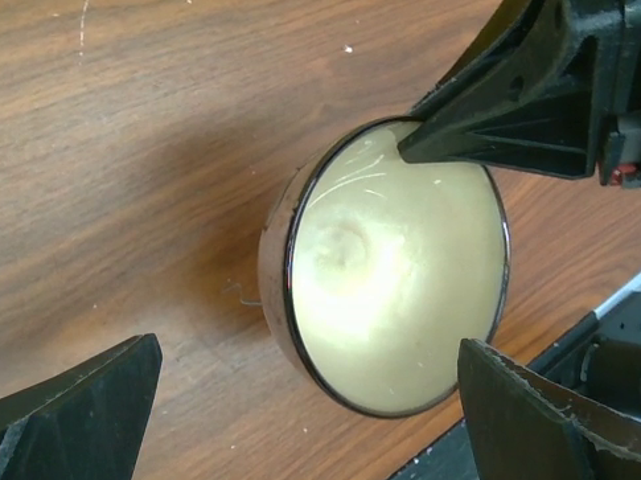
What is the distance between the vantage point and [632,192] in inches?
19.80

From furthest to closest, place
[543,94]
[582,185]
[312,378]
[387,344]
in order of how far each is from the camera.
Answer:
1. [582,185]
2. [387,344]
3. [312,378]
4. [543,94]

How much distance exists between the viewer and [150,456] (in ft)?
0.931

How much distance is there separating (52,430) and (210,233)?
0.214m

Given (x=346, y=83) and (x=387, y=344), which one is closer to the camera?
(x=387, y=344)

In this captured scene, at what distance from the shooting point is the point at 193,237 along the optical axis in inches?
11.70

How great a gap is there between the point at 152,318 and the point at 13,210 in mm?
87

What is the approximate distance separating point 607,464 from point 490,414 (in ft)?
0.163

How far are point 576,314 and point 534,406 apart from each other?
0.420 meters

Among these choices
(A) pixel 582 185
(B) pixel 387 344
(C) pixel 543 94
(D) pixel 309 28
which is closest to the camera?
(C) pixel 543 94

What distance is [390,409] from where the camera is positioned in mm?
216

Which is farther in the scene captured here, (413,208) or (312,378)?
(413,208)

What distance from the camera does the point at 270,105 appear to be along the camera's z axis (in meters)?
0.320

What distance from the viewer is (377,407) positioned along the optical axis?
0.213 meters

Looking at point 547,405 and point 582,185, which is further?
point 582,185

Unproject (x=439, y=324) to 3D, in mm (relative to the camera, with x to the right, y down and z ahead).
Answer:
(61, 43, 259)

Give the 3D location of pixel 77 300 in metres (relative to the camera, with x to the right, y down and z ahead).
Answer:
(-0.126, 0.032, 0.268)

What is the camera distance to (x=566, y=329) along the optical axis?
1.494ft

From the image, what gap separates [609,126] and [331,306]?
0.146 m

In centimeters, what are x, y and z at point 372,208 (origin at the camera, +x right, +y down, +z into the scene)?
(2.7, -1.6, 26.9)

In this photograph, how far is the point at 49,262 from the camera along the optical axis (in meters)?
0.263

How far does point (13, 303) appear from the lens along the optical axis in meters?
0.255

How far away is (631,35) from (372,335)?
0.172 metres
